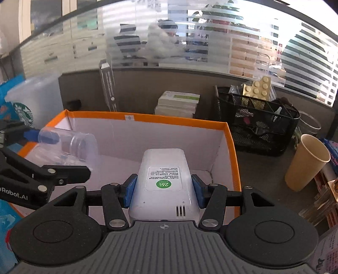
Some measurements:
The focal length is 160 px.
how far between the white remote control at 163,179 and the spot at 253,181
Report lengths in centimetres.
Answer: approximately 22.0 centimetres
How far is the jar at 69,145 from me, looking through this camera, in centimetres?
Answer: approximately 14.9 centimetres
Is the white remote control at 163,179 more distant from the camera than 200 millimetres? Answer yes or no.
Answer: no
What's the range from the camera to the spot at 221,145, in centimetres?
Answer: approximately 21.4 centimetres
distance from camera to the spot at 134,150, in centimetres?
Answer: approximately 27.3 centimetres
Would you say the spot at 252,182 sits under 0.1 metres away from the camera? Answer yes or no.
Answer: no
